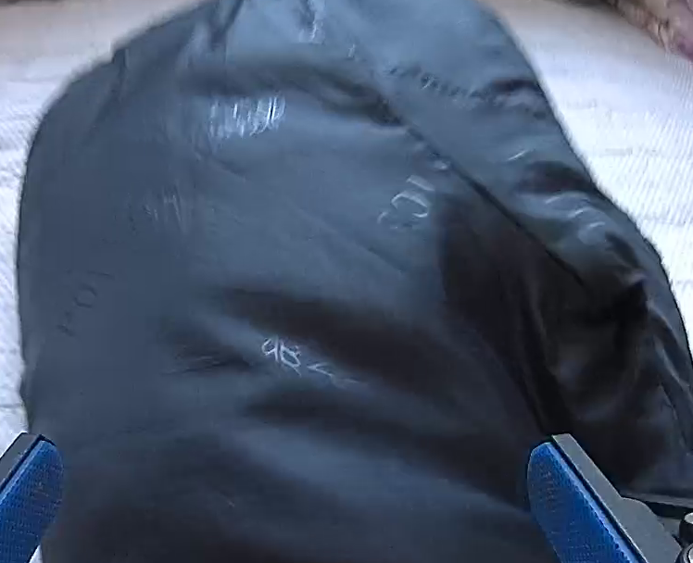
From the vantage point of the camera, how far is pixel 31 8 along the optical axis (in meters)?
0.60

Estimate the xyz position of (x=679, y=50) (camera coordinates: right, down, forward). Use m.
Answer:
(0.489, -0.328, 0.677)

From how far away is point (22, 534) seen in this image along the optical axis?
8.6cm

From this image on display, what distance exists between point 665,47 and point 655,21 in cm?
5.6

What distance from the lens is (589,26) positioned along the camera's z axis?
698mm

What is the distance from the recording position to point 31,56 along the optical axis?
19.98 inches

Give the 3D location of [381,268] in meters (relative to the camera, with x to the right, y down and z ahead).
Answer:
(0.010, -0.004, 0.164)

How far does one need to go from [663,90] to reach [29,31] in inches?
29.43

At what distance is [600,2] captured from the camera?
2.640 feet

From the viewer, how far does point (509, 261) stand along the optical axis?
16.6 cm

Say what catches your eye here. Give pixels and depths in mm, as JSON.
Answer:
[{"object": "large black jacket", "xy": [309, 298], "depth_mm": 156}]

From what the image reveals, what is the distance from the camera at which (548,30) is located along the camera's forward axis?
0.66 metres

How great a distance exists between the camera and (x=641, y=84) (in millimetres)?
570
